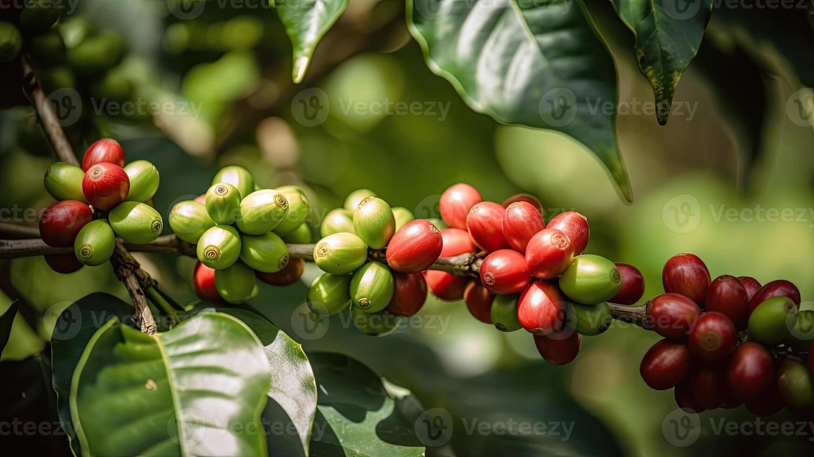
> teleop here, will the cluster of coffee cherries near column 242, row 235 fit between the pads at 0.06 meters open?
Yes
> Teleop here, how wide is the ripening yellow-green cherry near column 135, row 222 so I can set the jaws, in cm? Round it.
1 centimeter
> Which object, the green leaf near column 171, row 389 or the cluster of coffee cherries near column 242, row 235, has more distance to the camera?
The cluster of coffee cherries
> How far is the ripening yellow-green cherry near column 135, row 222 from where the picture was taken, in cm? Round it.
17 centimeters
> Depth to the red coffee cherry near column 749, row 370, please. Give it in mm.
148 millimeters
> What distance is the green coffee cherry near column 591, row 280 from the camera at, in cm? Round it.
16 centimeters
